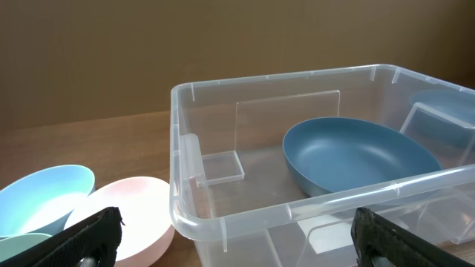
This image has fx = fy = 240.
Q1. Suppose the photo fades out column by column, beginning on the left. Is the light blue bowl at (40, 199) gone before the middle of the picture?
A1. yes

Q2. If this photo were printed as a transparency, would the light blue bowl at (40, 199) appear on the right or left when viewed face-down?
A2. right

